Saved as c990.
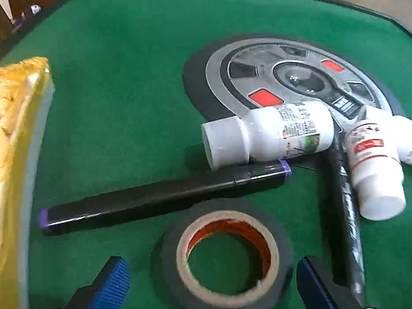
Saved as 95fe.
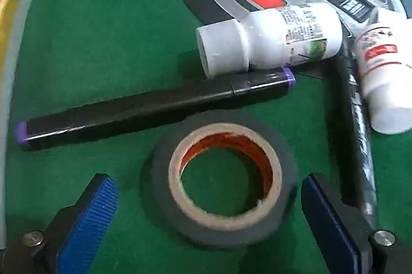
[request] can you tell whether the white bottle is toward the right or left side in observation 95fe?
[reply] right
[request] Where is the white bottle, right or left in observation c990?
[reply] right
